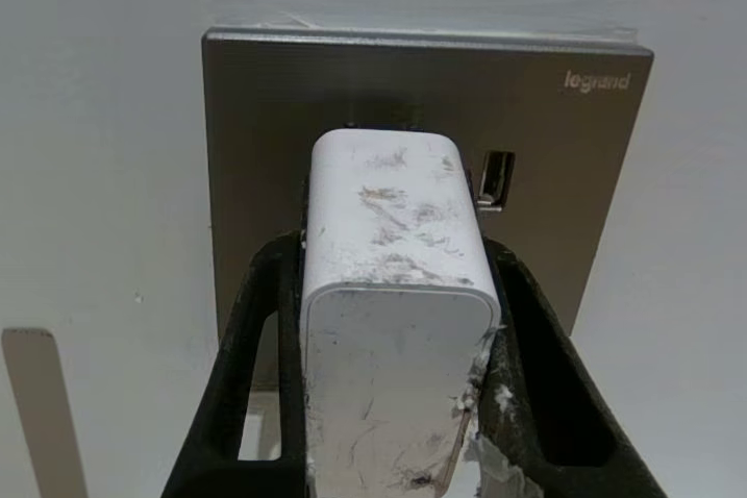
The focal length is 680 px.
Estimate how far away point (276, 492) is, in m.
0.076
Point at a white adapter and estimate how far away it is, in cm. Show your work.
Position in the image: (399, 320)
Edges: (300, 314), (499, 324)
Apparent size = sqrt((499 - 300)**2 + (324 - 314)**2) = 199 px
Real size ~ 2.8 cm
Depth = focal length * real size / apparent size = 680 * 2.8 / 199 = 9.6 cm
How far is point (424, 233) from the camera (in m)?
0.102
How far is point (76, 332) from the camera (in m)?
0.168
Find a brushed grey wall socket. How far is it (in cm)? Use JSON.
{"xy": [573, 165], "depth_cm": 14.1}
